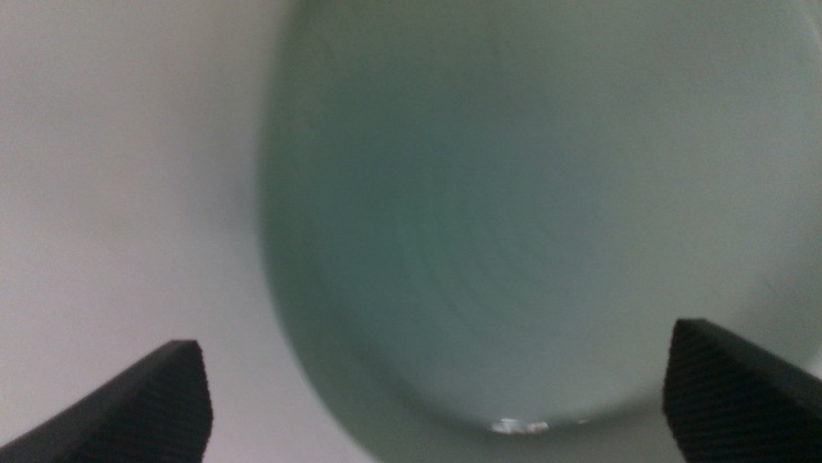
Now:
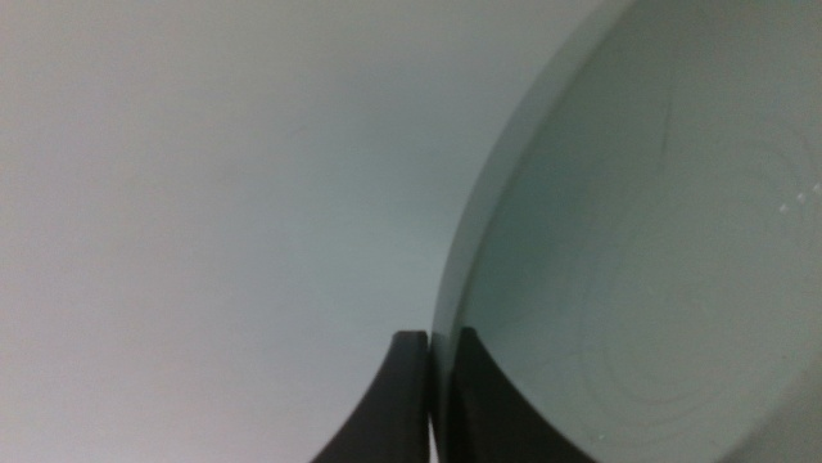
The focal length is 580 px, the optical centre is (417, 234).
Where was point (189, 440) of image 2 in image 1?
out of view
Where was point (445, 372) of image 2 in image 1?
on the gripper
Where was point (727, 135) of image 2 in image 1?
out of view
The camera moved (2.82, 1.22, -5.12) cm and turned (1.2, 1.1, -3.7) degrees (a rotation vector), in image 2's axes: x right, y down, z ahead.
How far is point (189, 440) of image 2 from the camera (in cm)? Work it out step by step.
Match in image 1: out of view, so can't triangulate
Estimated depth ≈ 20.3 cm
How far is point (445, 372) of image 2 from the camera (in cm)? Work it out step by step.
Match in image 1: it moves with the camera, so can't triangulate
Estimated depth ≈ 10.6 cm
